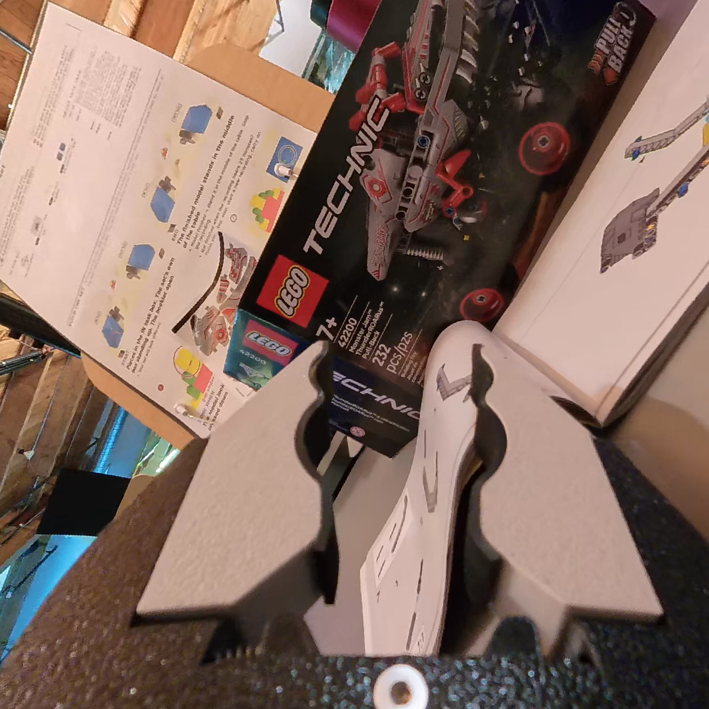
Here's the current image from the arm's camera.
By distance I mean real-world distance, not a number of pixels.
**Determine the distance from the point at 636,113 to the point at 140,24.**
~604 cm

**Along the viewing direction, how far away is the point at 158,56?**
About 44 cm from the camera.

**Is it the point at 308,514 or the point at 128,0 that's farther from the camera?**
The point at 128,0 is further.

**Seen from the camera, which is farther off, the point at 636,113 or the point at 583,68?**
The point at 583,68 sits farther back.

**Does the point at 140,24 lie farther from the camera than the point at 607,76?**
Yes

